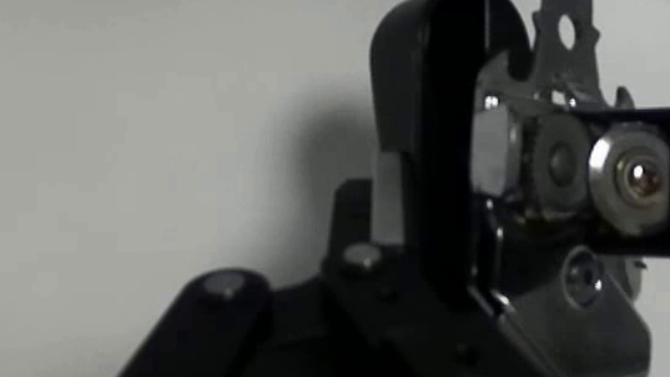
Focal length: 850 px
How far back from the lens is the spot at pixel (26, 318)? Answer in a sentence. I'd say 8.7 in.
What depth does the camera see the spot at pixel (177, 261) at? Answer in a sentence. The spot at pixel (177, 261) sits about 8.6 in away.
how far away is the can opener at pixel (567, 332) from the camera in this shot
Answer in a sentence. Its depth is about 6.4 in.
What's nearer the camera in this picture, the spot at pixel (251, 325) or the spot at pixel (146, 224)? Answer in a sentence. The spot at pixel (251, 325) sits closer.
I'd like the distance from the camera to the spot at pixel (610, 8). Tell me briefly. Somewhere near 8.5 in.
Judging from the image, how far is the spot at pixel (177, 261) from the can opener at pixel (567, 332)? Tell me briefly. ~4.0 in
